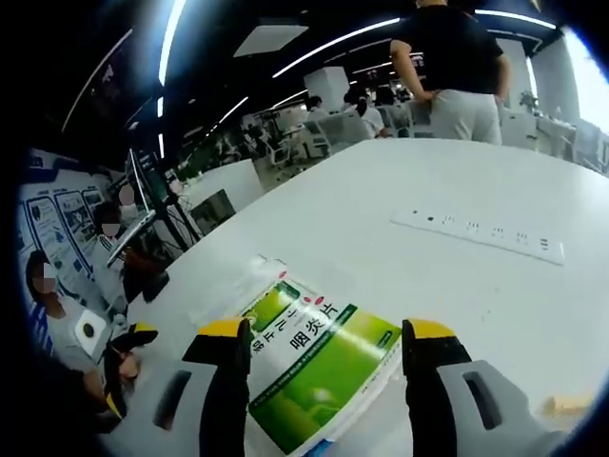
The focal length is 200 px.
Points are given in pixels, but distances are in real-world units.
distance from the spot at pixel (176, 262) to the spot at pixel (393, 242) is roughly 21.2 in
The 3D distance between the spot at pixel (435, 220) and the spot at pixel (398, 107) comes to 86.5 in.
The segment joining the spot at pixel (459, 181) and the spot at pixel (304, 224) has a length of 13.7 in.
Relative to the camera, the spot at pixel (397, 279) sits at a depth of 8.8 in.
